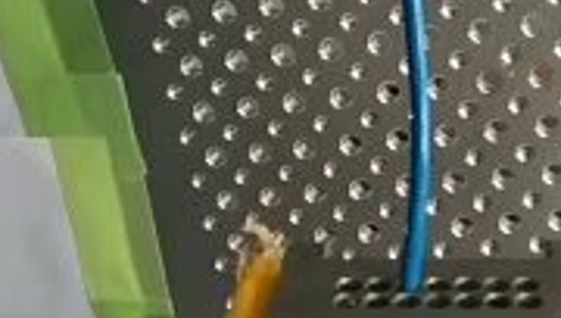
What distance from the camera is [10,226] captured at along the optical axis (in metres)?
0.454

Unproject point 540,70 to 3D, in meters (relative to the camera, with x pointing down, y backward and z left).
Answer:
(-0.034, -0.345, -0.098)

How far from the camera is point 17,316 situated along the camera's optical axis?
47.7 centimetres

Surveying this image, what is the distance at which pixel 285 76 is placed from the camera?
0.377 metres

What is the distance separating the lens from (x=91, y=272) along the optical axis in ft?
1.465

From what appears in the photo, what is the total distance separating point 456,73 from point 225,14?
0.312 feet

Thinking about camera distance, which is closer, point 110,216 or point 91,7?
point 91,7

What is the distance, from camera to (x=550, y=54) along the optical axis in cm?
33.9

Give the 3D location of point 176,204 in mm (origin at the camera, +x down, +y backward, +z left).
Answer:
(20, -417, 44)

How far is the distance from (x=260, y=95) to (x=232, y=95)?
0.012 metres

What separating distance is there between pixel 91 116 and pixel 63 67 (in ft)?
0.077

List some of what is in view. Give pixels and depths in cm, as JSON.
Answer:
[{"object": "green tape", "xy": [51, 54], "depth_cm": 40.9}]

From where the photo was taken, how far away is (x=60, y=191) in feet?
1.430

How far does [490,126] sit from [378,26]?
5.9 centimetres

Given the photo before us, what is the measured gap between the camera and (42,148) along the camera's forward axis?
1.408ft

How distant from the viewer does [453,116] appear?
1.181 feet

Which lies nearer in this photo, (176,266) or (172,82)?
(172,82)

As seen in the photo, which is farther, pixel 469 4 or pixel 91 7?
pixel 91 7
